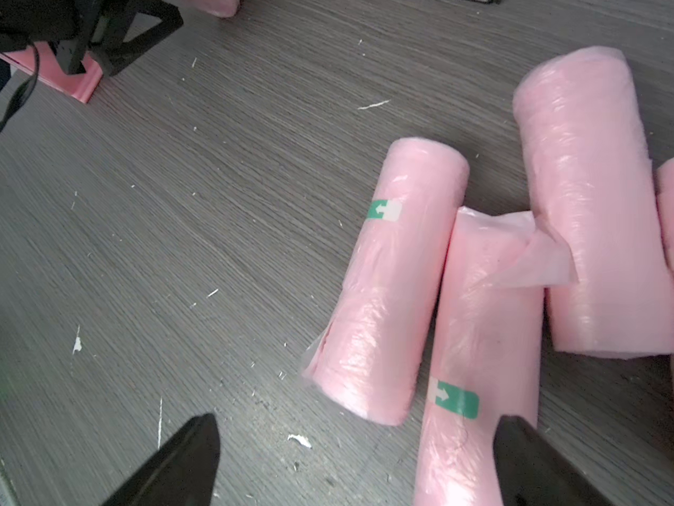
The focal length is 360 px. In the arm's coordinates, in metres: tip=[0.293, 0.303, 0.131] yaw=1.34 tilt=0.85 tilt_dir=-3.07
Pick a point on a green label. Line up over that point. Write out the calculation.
Green label: pixel (453, 397)
Going straight down, the gripper lands at: (419, 402)
Gap right in the image ≈ 0.017 m
Gap up in the image ≈ 0.004 m
Image right, in the arm's axes = (cos(yaw), sin(yaw)) = (cos(1.34), sin(1.34)) = (0.229, 0.973)
Image up, in the arm's axes = (-sin(yaw), cos(yaw)) = (-0.973, 0.229)
Move = gap right × image right + gap up × image up = 0.017 × (0.229, 0.973) + 0.004 × (-0.973, 0.229) = (0.000, 0.017) m
Goal = tip + move = (0.293, 0.303) + (0.000, 0.017) = (0.293, 0.320) m
Distance to move = √(0.000² + 0.017²) = 0.017 m
Lined up already (within 0.02 m)? 0.017 < 0.02, so yes
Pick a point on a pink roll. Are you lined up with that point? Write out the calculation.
Pink roll: pixel (577, 112)
Going straight down, the gripper lands at: (419, 402)
Gap right in the image ≈ 0.085 m
Gap up in the image ≈ 0.125 m
Image right, in the arm's axes = (cos(yaw), sin(yaw)) = (cos(1.34), sin(1.34)) = (0.229, 0.973)
Image up, in the arm's axes = (-sin(yaw), cos(yaw)) = (-0.973, 0.229)
Move = gap right × image right + gap up × image up = 0.085 × (0.229, 0.973) + 0.125 × (-0.973, 0.229) = (-0.102, 0.111) m
Goal = tip + move = (0.293, 0.303) + (-0.102, 0.111) = (0.191, 0.414) m
Distance to move = √((-0.102)² + 0.111²) = 0.151 m
Lined up (within 0.02 m)? 0.151 ≥ 0.02, so no
